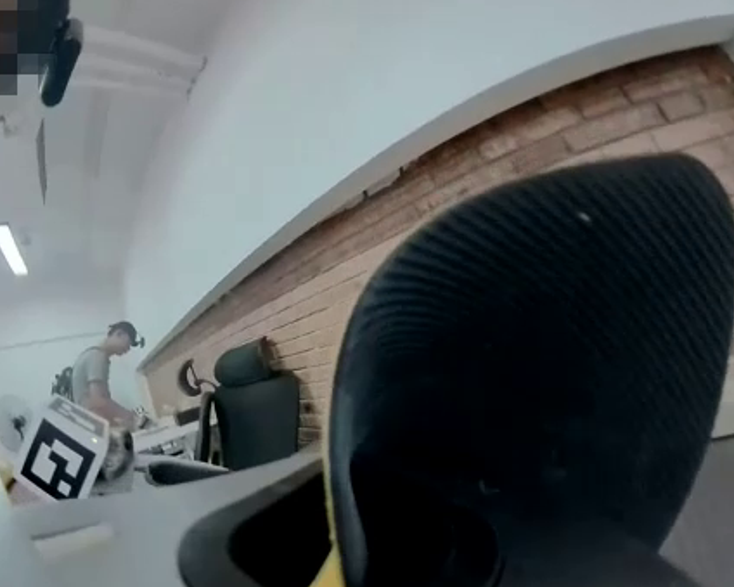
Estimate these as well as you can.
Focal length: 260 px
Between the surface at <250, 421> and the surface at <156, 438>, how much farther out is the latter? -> 31.3cm
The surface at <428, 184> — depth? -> 62.8cm
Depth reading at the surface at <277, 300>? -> 97.9cm
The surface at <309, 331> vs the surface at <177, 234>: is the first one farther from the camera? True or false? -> false
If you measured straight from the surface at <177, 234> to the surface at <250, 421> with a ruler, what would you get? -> 113.2cm
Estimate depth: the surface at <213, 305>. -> 133.3cm
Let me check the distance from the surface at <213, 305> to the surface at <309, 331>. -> 79.9cm
